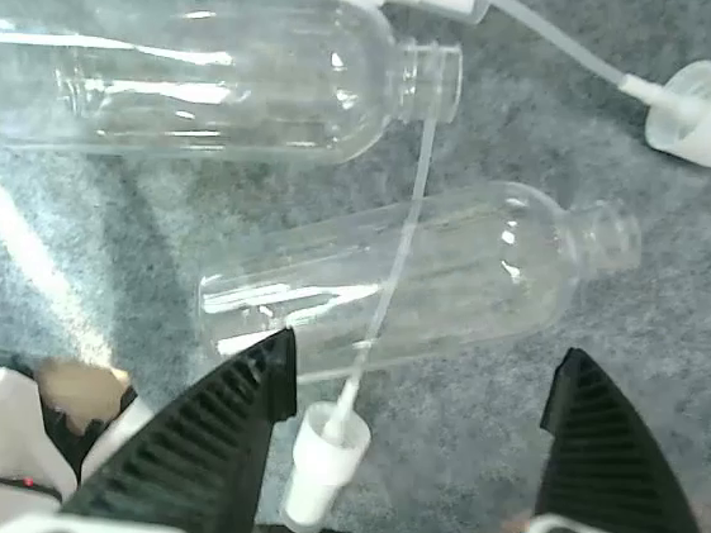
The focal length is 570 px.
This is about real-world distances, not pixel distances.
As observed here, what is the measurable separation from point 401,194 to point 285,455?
4.14 inches

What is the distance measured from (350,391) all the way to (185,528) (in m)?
0.12

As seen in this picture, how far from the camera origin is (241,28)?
15.7 centimetres

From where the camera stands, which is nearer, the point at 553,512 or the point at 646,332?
the point at 553,512

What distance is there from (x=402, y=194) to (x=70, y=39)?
10.4 cm

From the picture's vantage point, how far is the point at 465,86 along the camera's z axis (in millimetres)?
161

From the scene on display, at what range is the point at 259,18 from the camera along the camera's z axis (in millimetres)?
156

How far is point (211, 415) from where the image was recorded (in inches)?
3.91

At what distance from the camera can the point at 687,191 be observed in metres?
0.17

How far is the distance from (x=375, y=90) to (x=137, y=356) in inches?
4.67

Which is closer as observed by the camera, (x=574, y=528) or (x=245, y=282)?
(x=574, y=528)

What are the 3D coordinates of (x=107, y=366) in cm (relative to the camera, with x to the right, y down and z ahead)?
(-8.6, 3.4, 19.7)

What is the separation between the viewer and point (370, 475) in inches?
8.24

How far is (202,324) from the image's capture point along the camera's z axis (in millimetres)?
190

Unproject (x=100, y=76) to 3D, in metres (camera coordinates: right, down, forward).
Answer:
(-0.073, -0.055, 0.164)

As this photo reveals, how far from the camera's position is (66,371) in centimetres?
19.7

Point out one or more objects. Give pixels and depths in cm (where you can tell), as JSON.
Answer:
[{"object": "white cap", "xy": [698, 113], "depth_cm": 14.0}, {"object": "uncapped clear bottle", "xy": [439, 276]}]

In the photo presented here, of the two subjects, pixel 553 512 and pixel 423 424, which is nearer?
pixel 553 512
